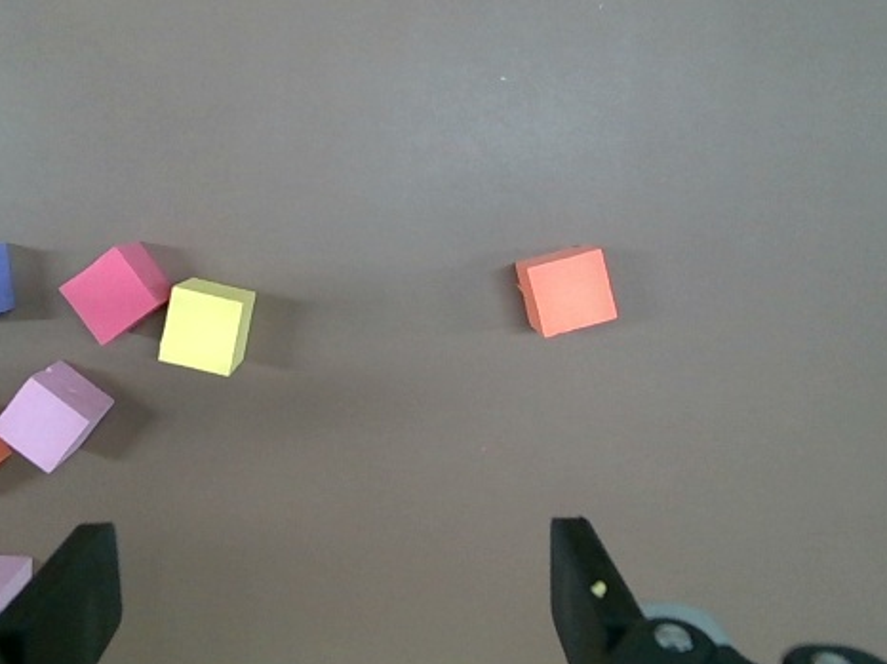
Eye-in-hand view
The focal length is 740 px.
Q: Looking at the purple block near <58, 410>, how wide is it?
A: Around 6.6cm, I'd say.
